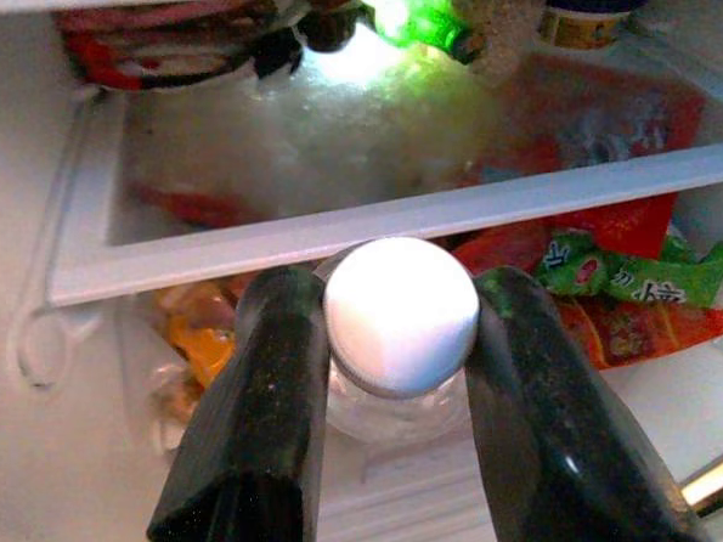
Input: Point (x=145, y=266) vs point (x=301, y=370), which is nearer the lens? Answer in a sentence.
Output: Weighing point (x=145, y=266) against point (x=301, y=370) for camera distance, the nearer is point (x=301, y=370).
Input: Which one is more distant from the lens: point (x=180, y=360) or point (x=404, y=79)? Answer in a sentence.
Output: Between point (x=180, y=360) and point (x=404, y=79), the greater distance from the camera belongs to point (x=404, y=79).
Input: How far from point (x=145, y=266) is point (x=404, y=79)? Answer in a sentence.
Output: The estimated distance from point (x=145, y=266) to point (x=404, y=79) is 0.326 m.
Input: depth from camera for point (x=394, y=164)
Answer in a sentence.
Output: Point (x=394, y=164) is at a depth of 0.458 m.
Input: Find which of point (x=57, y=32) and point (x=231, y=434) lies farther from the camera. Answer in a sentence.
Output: In terms of distance to the camera, between point (x=57, y=32) and point (x=231, y=434) the larger belongs to point (x=57, y=32).
